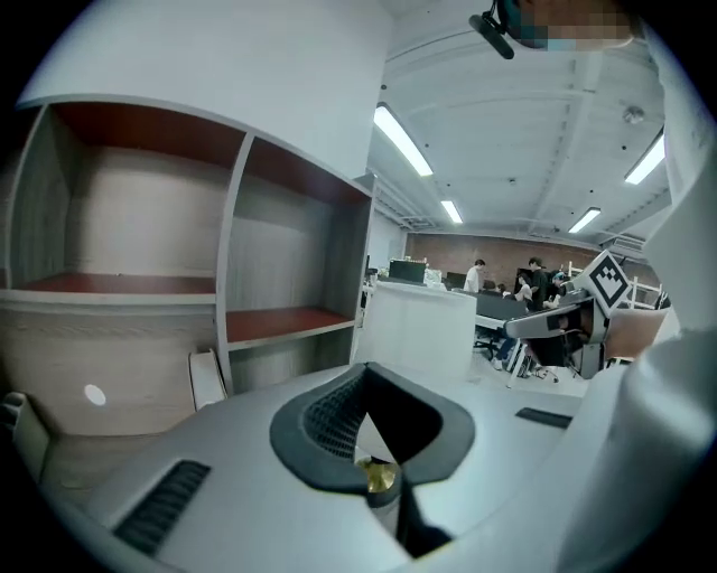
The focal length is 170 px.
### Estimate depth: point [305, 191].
Its depth is about 0.34 meters.

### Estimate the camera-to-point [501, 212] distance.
It's roughly 3.01 meters from the lens.

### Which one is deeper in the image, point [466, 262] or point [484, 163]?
Point [466, 262] is the farther one.

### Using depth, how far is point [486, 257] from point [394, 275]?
Close to 3.35 meters.

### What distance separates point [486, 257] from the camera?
The camera is 4.08 meters from point [486, 257].

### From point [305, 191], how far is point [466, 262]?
It's about 5.22 meters.

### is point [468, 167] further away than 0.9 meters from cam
Yes.

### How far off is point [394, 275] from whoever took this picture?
Approximately 2.69 meters.

